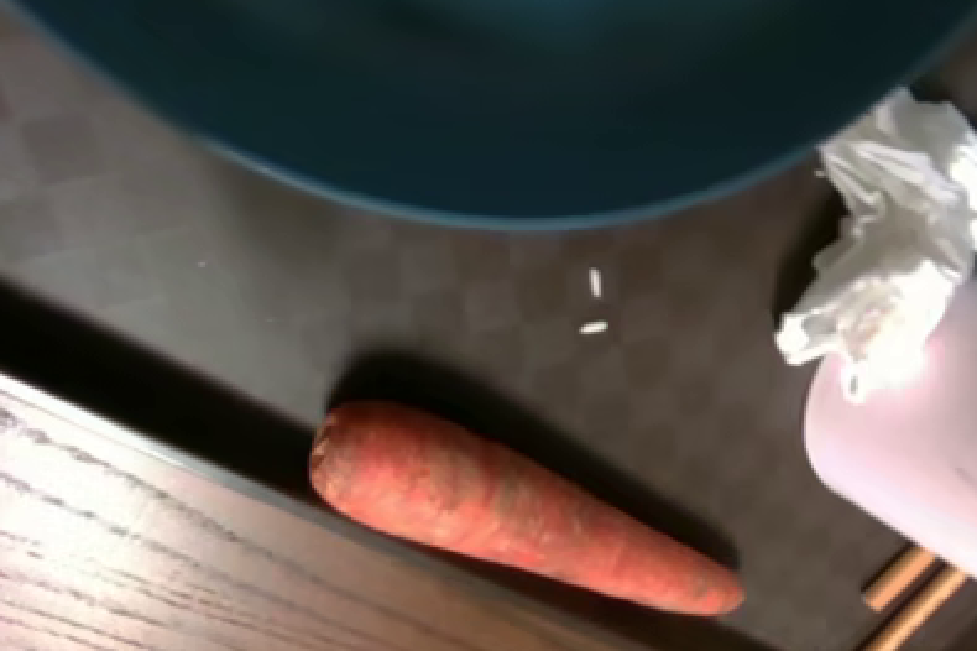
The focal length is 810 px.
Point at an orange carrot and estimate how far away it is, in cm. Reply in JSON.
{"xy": [414, 476], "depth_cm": 17.2}
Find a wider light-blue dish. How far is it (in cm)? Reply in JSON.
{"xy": [463, 107], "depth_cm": 14.3}
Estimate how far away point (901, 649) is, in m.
0.289
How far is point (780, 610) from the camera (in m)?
0.262
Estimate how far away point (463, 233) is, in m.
0.177
